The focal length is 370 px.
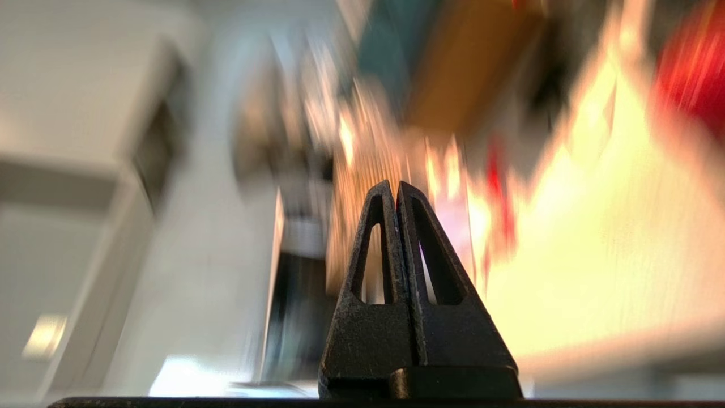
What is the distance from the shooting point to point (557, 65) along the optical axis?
489mm

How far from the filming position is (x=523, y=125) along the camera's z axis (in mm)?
538
